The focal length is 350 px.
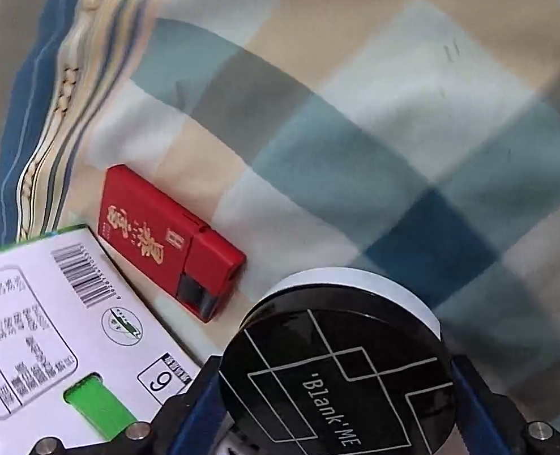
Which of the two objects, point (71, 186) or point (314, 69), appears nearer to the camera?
point (314, 69)

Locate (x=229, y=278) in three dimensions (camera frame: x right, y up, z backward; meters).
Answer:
(-0.019, -0.018, -0.127)

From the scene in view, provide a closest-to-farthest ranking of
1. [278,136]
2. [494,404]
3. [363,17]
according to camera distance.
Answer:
[494,404] < [363,17] < [278,136]

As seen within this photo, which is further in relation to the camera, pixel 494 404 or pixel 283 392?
pixel 283 392

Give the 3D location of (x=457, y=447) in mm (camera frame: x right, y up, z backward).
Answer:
(70, -89, -106)

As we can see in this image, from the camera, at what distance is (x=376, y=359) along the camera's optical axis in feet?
0.268

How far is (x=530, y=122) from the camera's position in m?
0.079

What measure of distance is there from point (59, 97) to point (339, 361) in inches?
6.58

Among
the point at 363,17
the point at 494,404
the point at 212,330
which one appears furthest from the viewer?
the point at 212,330

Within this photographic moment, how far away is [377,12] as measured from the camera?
0.087 metres

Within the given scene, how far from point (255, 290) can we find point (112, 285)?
2.60 inches

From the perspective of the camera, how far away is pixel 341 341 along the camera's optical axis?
83 millimetres

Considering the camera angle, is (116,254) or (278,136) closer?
(278,136)

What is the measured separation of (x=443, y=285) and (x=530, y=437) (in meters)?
0.056

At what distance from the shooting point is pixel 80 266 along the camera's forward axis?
133 mm

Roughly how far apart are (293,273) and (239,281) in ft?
0.081

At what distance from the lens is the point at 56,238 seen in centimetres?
13.5

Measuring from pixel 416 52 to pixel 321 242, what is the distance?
67 mm

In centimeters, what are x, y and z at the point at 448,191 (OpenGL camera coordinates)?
(4.8, 1.2, -9.3)

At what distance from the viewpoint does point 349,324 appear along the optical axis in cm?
8.1

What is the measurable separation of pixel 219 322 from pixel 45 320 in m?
0.072

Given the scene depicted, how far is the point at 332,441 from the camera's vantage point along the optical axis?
9.5 centimetres

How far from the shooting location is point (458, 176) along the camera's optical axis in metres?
0.091
